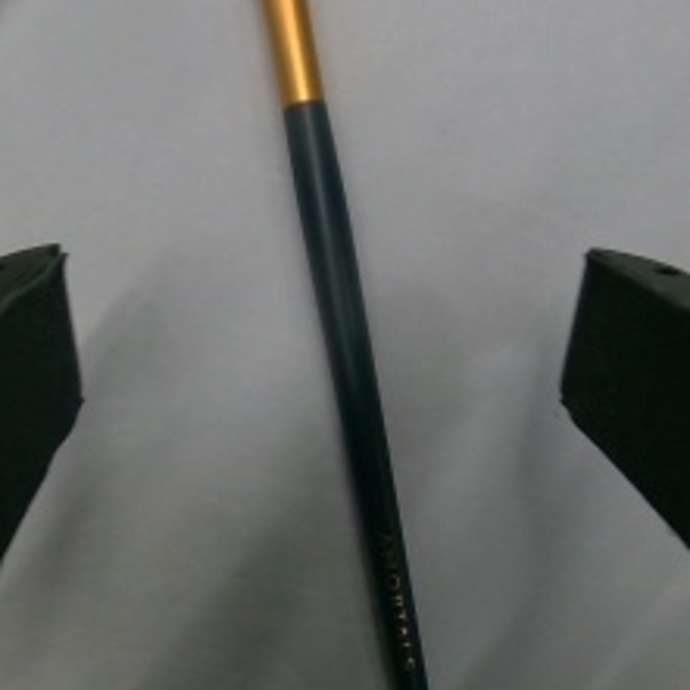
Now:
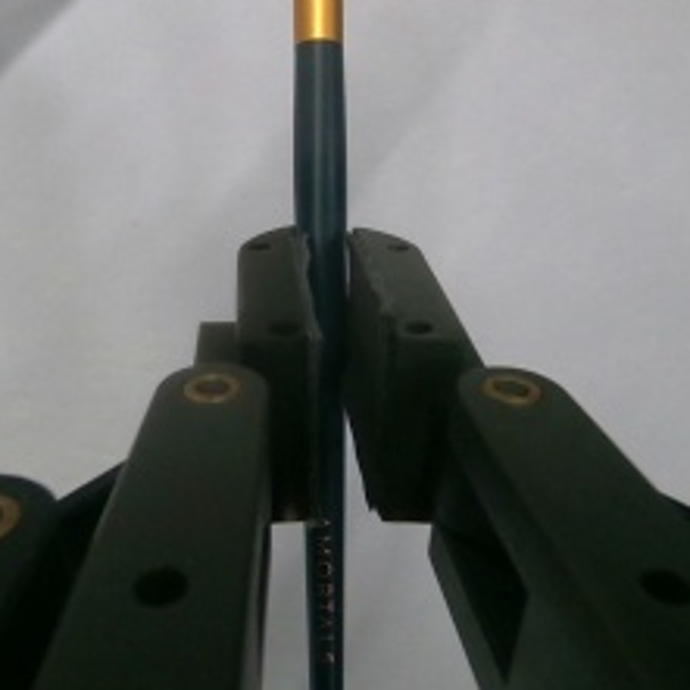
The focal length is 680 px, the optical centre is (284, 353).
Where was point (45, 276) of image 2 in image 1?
[149, 240]
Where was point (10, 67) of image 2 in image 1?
out of view
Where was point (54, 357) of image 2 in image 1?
[163, 357]
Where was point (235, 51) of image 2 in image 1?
out of view
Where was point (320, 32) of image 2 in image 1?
moved
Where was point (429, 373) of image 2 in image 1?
on the gripper
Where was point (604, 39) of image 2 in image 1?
out of view
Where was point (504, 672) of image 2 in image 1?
on the gripper
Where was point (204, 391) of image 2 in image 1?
on the gripper
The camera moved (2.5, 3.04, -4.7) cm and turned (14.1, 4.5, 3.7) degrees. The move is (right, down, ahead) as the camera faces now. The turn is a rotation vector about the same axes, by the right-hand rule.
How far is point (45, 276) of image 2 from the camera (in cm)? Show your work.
Same point in image 1: (149, 240)
Lens distortion: small
With the camera's turn undone = (149, 240) rotated by (-14.1, -4.5, -3.7) degrees = (92, 419)
Parallax in y = 419 - 276 = 143 px
Pixels from centre = 419 - 353 = 66 px
Depth = (focal length × move down - pixels from centre × move ahead) / parallax = (680 × 3.04 - 66 × (-4.7)) / 143 = (2067.2 - (-310.2)) / 143 = 2377.4 / 143 = 16.6 cm
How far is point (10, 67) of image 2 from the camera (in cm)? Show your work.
Same point in image 1: out of view, so can't triangulate
Estimated depth ≈ 18.1 cm
